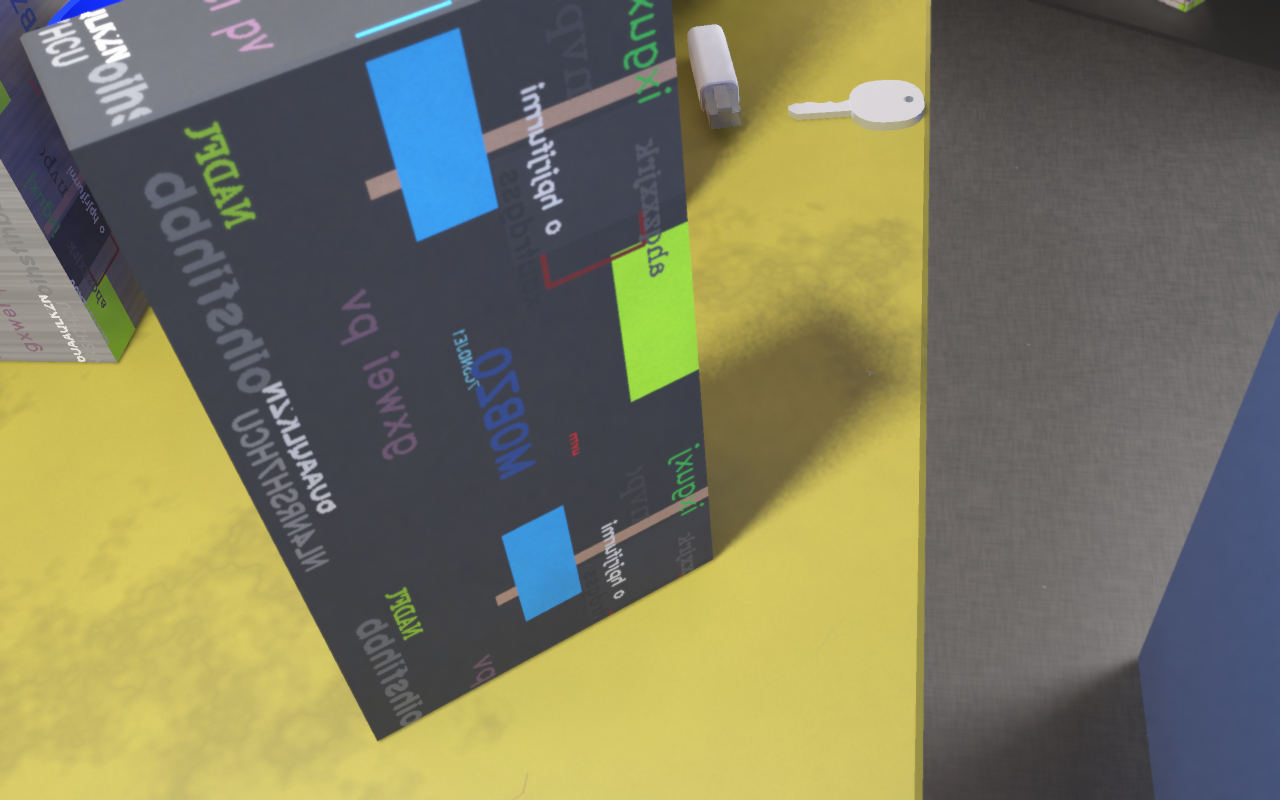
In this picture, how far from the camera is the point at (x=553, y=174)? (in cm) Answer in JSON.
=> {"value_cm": 21.8}
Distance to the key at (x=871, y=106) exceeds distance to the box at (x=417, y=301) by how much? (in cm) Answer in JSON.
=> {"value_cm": 23.6}
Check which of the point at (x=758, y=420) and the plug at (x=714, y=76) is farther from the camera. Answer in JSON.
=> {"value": "plug at (x=714, y=76)"}
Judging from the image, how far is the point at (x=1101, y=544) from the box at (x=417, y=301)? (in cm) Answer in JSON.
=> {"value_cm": 110.6}
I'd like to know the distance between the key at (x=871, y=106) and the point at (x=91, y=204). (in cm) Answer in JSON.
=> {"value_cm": 27.3}
